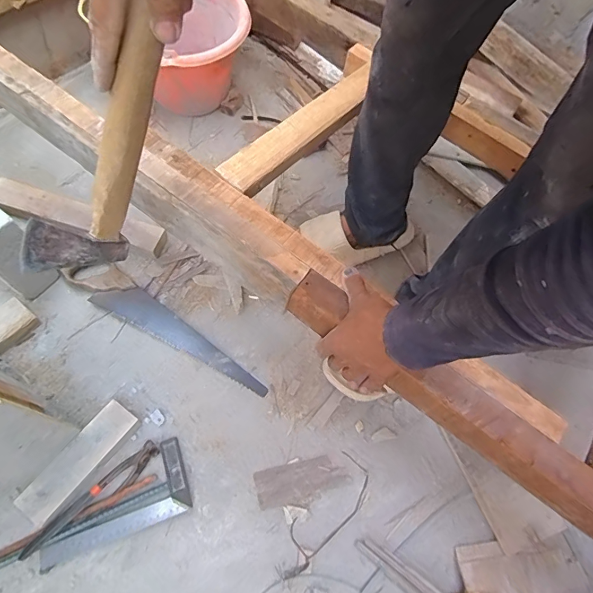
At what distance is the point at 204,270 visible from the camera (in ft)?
2.775

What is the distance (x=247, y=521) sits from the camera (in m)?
0.671

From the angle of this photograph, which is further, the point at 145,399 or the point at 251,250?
the point at 145,399

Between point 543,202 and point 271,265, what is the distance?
0.318m

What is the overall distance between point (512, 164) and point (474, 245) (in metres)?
0.317

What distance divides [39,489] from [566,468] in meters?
0.718

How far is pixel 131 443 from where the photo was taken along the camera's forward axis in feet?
2.293

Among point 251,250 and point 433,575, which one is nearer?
point 251,250

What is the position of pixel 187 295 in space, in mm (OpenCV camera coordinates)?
(-215, -3, 824)

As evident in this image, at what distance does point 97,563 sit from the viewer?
0.632 metres

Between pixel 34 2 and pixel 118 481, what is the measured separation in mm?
911

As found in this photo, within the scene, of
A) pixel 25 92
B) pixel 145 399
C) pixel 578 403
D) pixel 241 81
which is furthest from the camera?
pixel 241 81

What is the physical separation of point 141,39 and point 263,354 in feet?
1.855

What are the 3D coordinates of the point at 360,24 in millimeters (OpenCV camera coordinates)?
(165, -703, 1082)

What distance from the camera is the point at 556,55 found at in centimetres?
109.0

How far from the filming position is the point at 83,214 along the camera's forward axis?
82.6 cm

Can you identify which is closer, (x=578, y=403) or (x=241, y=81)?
(x=578, y=403)

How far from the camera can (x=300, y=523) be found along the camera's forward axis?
670 millimetres

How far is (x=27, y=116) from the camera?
25.24 inches

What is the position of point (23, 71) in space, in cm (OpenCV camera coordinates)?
(-41.3, -34.0, 63.4)

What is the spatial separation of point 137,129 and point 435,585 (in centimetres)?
75.5

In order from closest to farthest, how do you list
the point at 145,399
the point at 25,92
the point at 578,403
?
the point at 25,92
the point at 145,399
the point at 578,403

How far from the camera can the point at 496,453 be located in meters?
0.507
